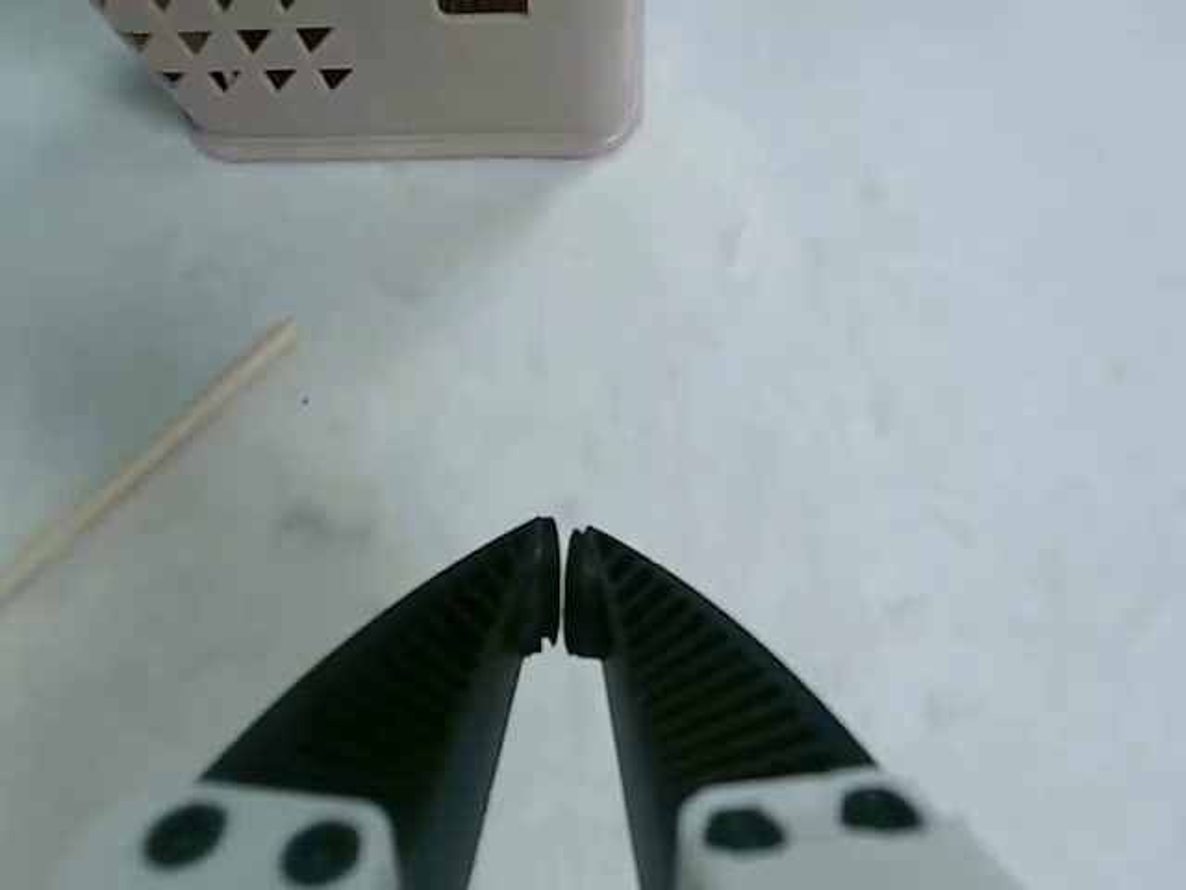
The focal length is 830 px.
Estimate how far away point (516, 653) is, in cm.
11.8
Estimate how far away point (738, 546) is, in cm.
22.5
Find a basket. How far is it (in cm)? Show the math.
Position in the image: (408, 84)
Edge pixels: (158, 80), (642, 80)
Size in pixels = 642 - 158 = 484 px
Actual size ≈ 13.6 cm
Depth = focal length * actual size / size in pixels = 830 * 13.6 / 484 = 23.3 cm
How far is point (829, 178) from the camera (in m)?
0.253
